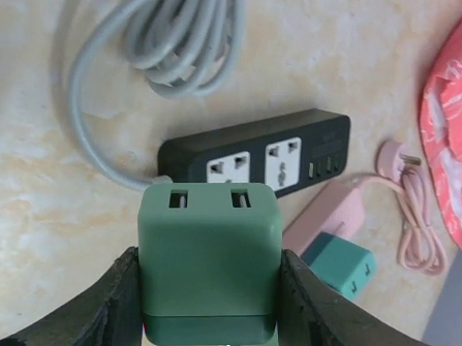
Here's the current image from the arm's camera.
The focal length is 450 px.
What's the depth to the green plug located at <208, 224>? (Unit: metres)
About 0.121 metres from the camera.
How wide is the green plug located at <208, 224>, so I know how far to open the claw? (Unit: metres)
0.039 metres or so.
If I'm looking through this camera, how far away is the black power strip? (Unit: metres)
Looks like 0.301 metres.
